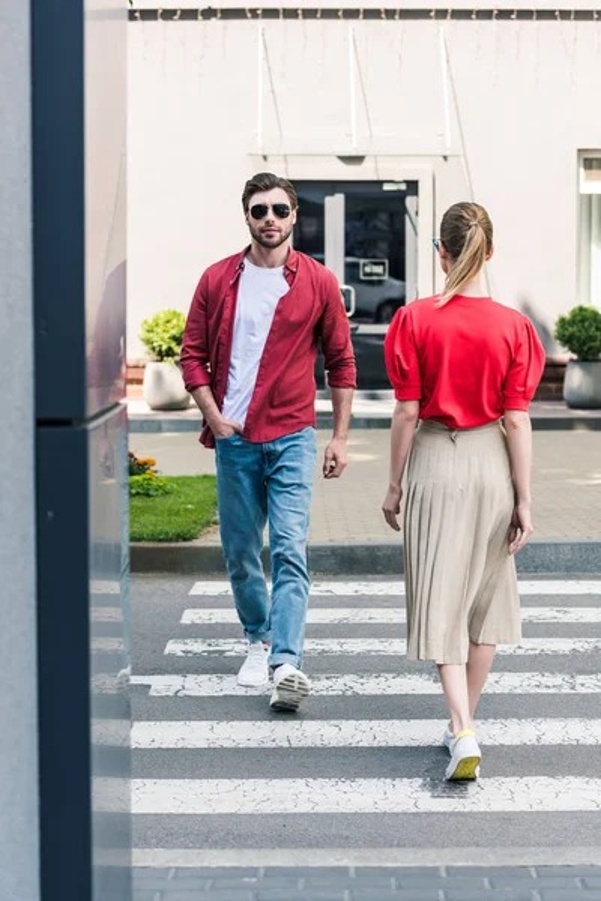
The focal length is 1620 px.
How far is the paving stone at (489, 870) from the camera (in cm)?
428.9
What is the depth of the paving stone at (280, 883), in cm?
420.3
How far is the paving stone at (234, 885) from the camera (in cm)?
418.0
